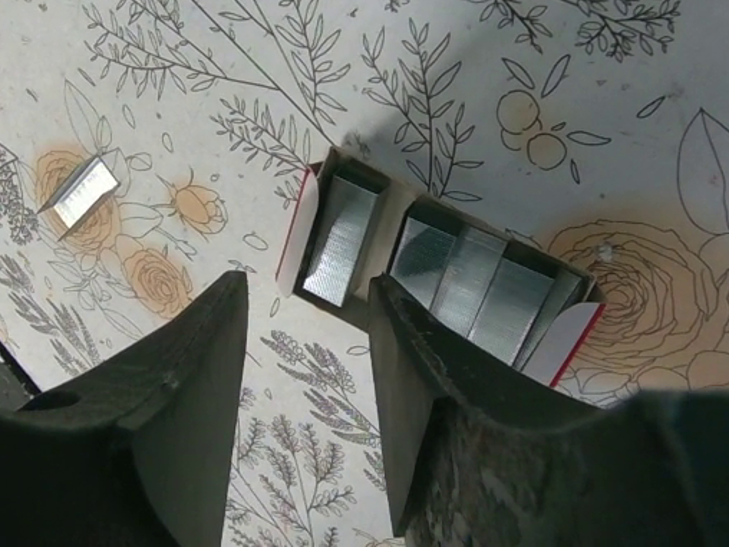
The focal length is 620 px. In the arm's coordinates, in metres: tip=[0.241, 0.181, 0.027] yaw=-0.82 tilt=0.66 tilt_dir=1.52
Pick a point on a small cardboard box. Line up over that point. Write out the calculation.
Small cardboard box: pixel (391, 203)
Going straight down, the gripper lands at: (332, 261)
Offset right in the image ~ 0.012 m
Offset up in the image ~ 0.016 m
Image right, in the arm's axes = (cos(yaw), sin(yaw)) = (cos(-0.82), sin(-0.82)) = (0.682, -0.731)
Image up, in the arm's axes = (-sin(yaw), cos(yaw)) = (0.731, 0.682)
Move = offset right * image right + offset up * image up = 0.012 * (0.682, -0.731) + 0.016 * (0.731, 0.682) = (0.020, 0.002) m
Goal = tip + move = (0.241, 0.181) + (0.020, 0.002) = (0.261, 0.183) m
Distance to move = sqrt(0.020**2 + 0.002**2) = 0.02010 m
Lined up already (within 0.02 m)? 0.02010 >= 0.02, so no
